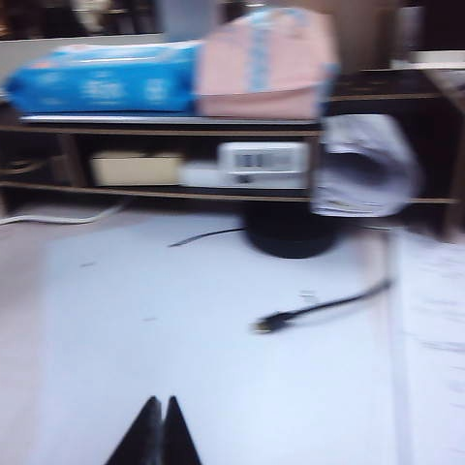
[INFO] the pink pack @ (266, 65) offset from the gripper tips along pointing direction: 33 centimetres
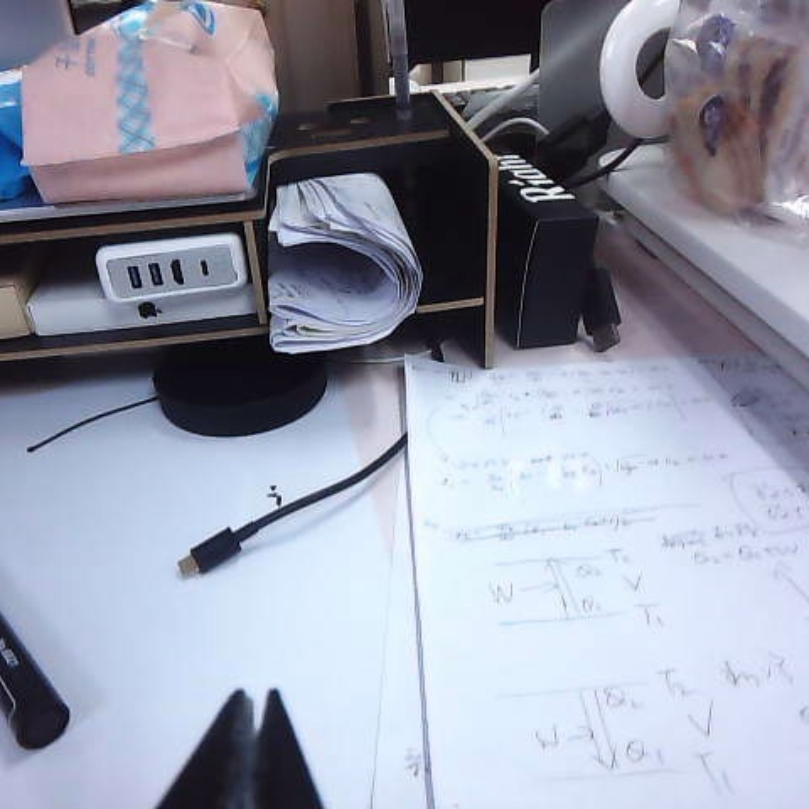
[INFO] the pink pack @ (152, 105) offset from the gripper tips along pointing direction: 33 centimetres
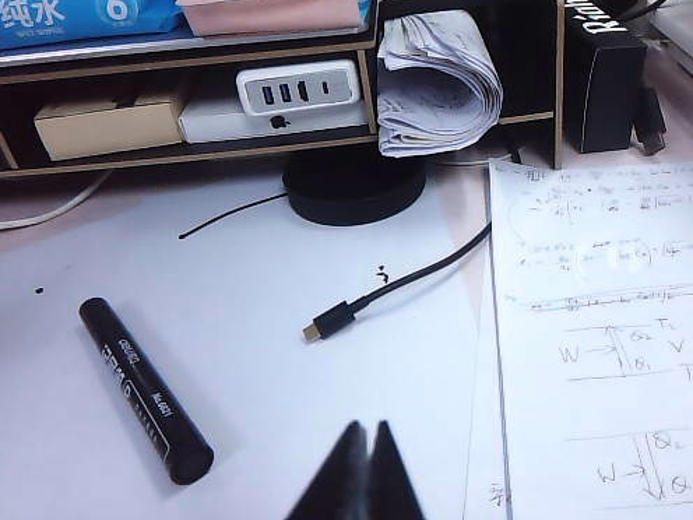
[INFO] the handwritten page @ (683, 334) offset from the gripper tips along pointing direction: 16 centimetres
